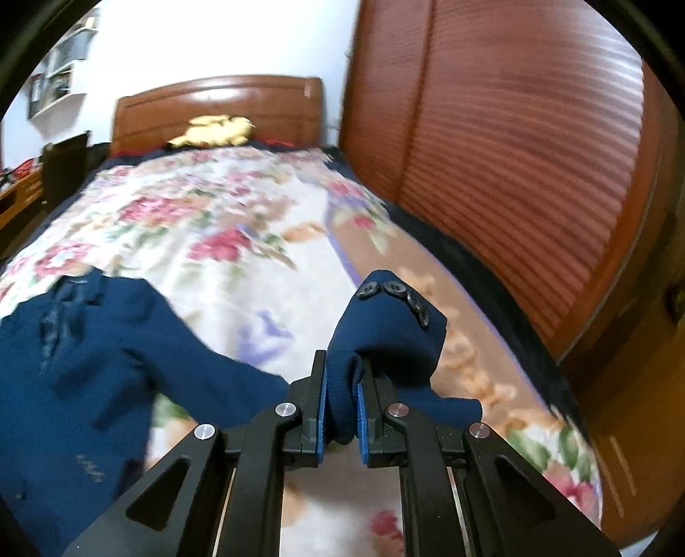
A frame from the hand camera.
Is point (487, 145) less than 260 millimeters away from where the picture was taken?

no

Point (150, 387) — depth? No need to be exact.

202 millimeters

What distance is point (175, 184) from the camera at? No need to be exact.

790 millimeters

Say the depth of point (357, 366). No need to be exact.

99 millimeters

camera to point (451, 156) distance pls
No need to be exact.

581 millimeters

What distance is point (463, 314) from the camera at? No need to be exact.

311 millimeters

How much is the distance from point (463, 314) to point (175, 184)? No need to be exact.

991 millimeters

